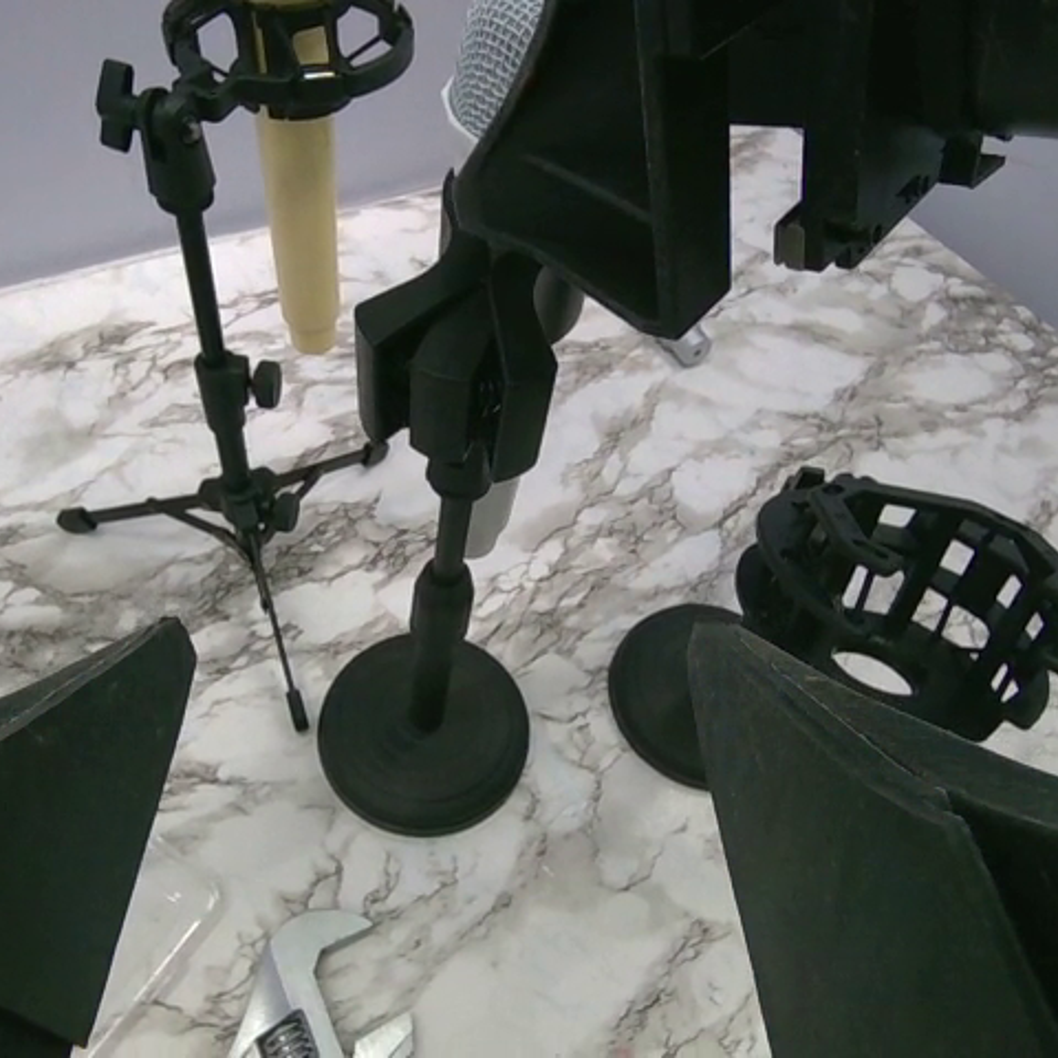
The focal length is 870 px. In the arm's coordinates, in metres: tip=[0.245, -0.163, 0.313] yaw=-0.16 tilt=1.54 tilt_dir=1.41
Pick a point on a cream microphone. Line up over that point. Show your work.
Cream microphone: at (296, 148)
Spot straight below the gripper: (398, 991)
Offset right in the picture ≈ -0.065 m
Offset up in the picture ≈ 0.279 m
Picture right, in the arm's axes = (cos(yaw), sin(yaw)) = (cos(-0.16), sin(-0.16)) = (0.987, -0.159)
Picture up, in the arm's axes = (-sin(yaw), cos(yaw)) = (0.159, 0.987)
Move = offset right × picture right + offset up × picture up = -0.065 × (0.987, -0.159) + 0.279 × (0.159, 0.987) = (-0.020, 0.286) m
Goal = tip + move = (0.245, -0.163) + (-0.020, 0.286) = (0.225, 0.123) m
Length of the move = √((-0.020)² + 0.286²) = 0.287 m
Lined up before the move (within 0.02 m)? 0.287 ≥ 0.02, so no
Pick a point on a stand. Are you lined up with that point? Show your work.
Stand: at (424, 721)
Spot straight below the gripper: (398, 991)
Offset right in the picture ≈ 0.006 m
Offset up in the picture ≈ 0.116 m
Picture right, in the arm's axes = (cos(yaw), sin(yaw)) = (cos(-0.16), sin(-0.16)) = (0.987, -0.159)
Picture up, in the arm's axes = (-sin(yaw), cos(yaw)) = (0.159, 0.987)
Move = offset right × picture right + offset up × picture up = 0.006 × (0.987, -0.159) + 0.116 × (0.159, 0.987) = (0.024, 0.114) m
Goal = tip + move = (0.245, -0.163) + (0.024, 0.114) = (0.269, -0.049) m
Length of the move = √(0.024² + 0.114²) = 0.116 m
Lined up (within 0.02 m)? 0.116 ≥ 0.02, so no
